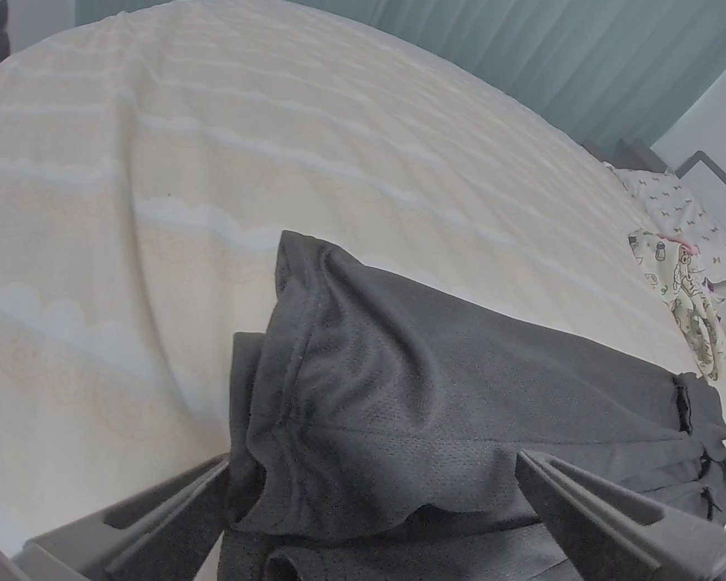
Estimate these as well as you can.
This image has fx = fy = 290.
* **range to the spot at pixel (348, 234):** 15 cm
* **the spot at pixel (175, 330) camera range:** 10 cm
* **the spot at pixel (374, 337) camera distance:** 12 cm
* **the spot at pixel (467, 73) distance to camera:** 80 cm
* **the spot at pixel (339, 291) distance to camera:** 12 cm
* **lens-to-spot at pixel (175, 420) distance:** 8 cm
